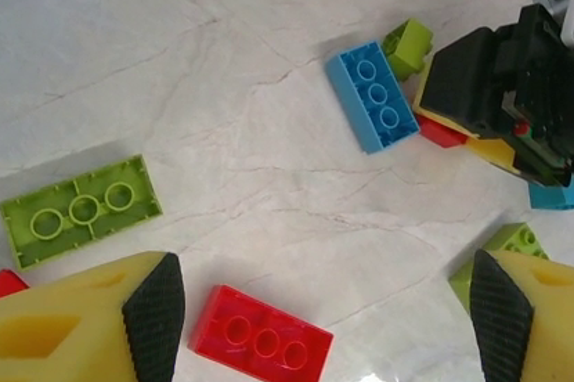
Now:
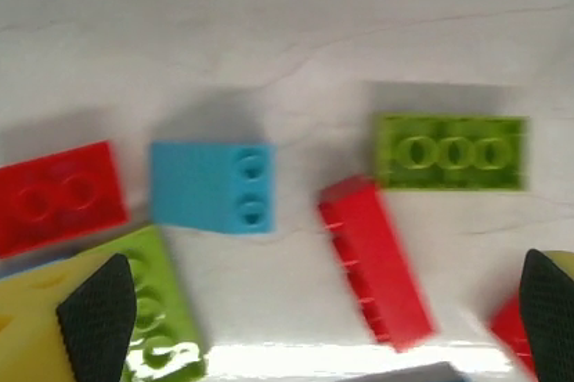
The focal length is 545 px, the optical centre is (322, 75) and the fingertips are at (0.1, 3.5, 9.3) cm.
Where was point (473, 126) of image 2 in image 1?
[97, 179]
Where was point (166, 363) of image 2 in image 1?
out of view
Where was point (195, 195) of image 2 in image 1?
out of view
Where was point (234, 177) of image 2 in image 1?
out of view
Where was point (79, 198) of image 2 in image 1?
out of view
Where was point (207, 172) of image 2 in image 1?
out of view
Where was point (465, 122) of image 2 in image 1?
[88, 179]
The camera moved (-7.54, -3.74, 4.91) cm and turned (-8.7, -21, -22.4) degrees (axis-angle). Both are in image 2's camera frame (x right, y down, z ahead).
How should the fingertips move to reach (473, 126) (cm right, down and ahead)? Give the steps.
In image 1: (97, 179)
Lens distortion: small
Without the rotation = (97, 179) rotated by (8.7, 21, 22.4) degrees = (300, 43)
Parallax in x = 300 - 473 = -173 px
Pixels from centre = 300 - 322 = -22 px
Depth = (focal length × move right - pixels from centre × move ahead) / parallax = (545 × (-7.54) - (-22) × 4.91) / (-173) = (-4109.3 - (-108.02)) / (-173) = -4001.28 / (-173) = 23.1 cm
Right of the camera = (x - centre x) × depth / focal length = (473 - 322) × 23.1 / 545 = 6.4 cm
Down from the camera = (y - centre y) × depth / focal length = (126 - 75) × 23.1 / 545 = 2.2 cm
Offset = (right, down, depth) - fingertips = (6.4, 2.2, 23.1) - (0.1, 3.5, 9.3) = (6.3, -1.3, 13.8) cm
Between the fingers? no
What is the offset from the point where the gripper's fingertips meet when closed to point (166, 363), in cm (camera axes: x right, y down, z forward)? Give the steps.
In image 1: out of view, so can't triangulate
Estimated depth ≈ 21.0 cm
Right of the camera = (x - centre x) × depth / focal length = (166 - 322) × 21.0 / 545 = -6.0 cm
Down from the camera = (y - centre y) × depth / focal length = (363 - 75) × 21.0 / 545 = 11.1 cm
Offset = (right, down, depth) - fingertips = (-6.0, 11.1, 21.0) - (0.1, 3.5, 9.3) = (-6.1, 7.6, 11.7) cm
Between the fingers? no
